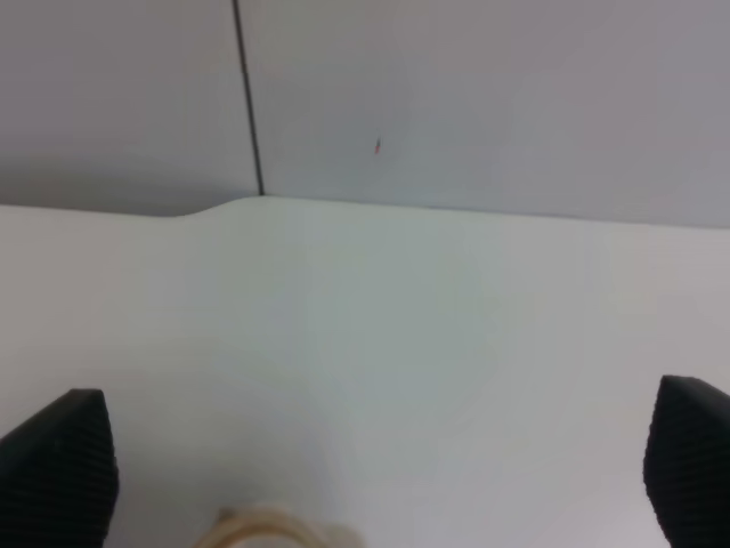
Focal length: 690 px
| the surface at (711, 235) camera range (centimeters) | 43.0 |
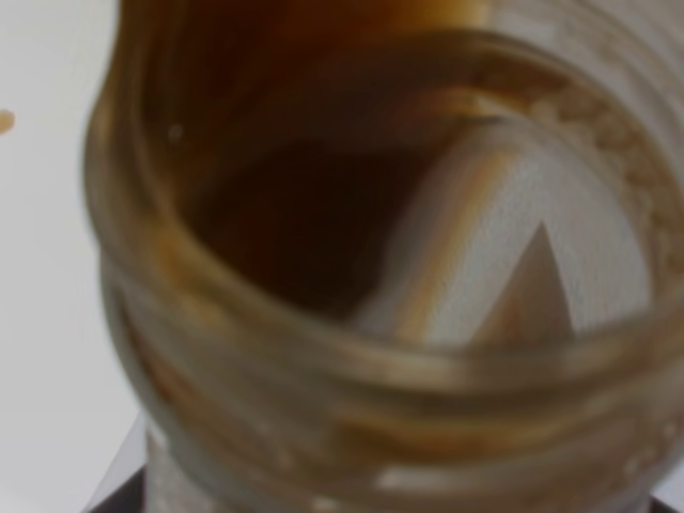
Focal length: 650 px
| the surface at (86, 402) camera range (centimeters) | 32.6 |
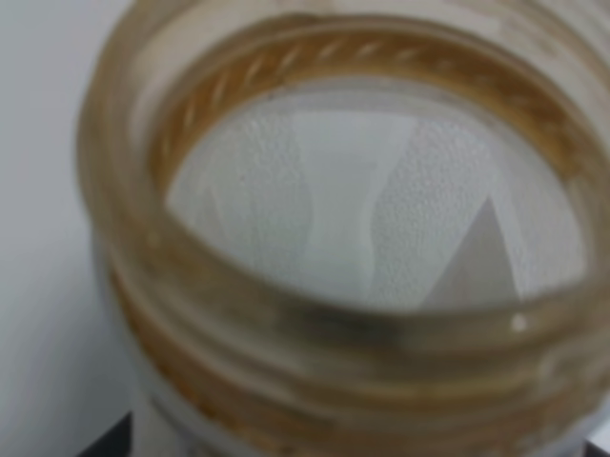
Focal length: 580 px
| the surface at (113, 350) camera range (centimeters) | 17.2 |
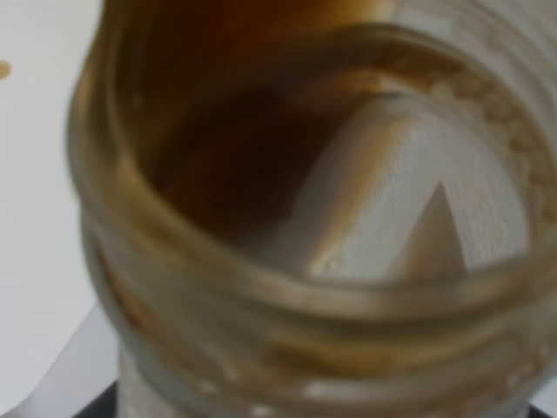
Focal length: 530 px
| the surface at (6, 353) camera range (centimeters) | 31.8 |
